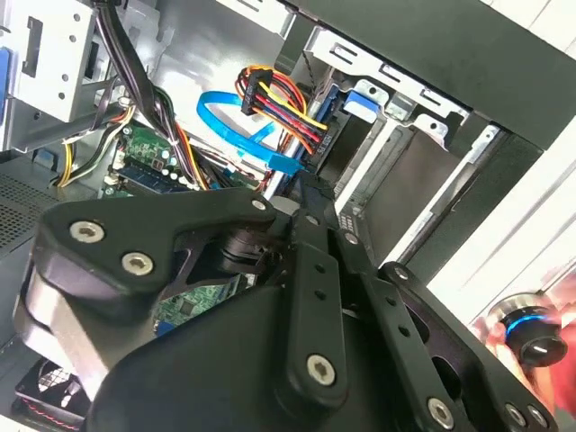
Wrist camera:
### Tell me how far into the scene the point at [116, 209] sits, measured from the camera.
The depth of the point at [116, 209] is 7.9 cm.

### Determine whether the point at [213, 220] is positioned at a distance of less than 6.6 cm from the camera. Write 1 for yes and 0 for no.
0

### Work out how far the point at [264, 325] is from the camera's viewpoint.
In this image, the depth of the point at [264, 325] is roughly 7.5 cm.

